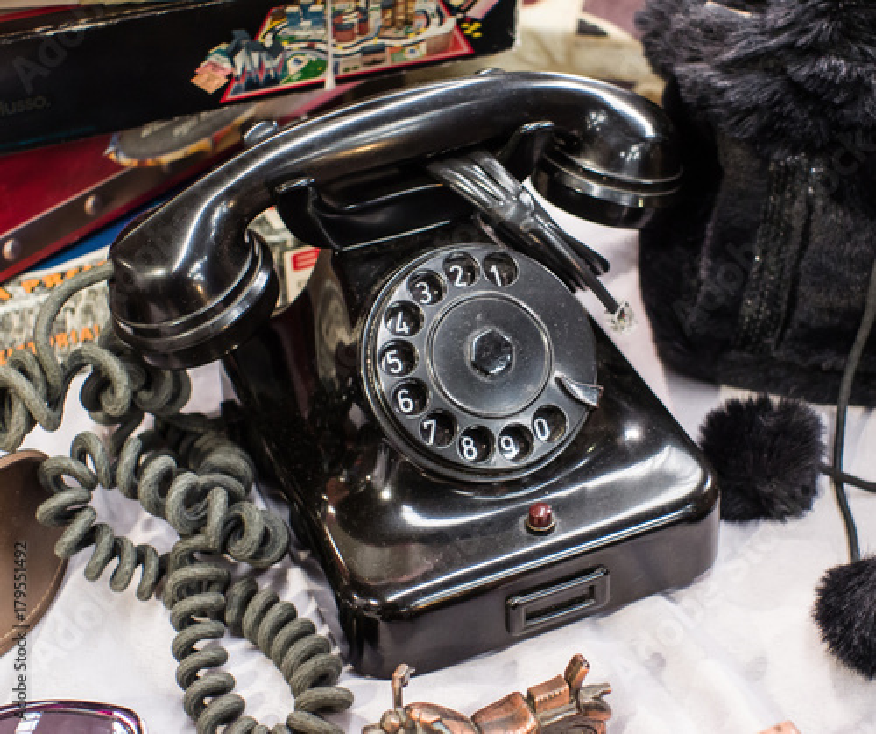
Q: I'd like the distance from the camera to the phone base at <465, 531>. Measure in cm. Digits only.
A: 62.9
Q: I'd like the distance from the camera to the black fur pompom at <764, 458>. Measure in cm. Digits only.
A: 69.2
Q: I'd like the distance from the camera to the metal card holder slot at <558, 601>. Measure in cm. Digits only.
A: 64.1
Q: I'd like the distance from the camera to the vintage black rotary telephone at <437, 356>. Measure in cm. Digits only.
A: 64.3
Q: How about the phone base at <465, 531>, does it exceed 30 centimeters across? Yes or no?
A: no
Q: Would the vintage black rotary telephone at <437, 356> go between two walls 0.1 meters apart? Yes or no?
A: no
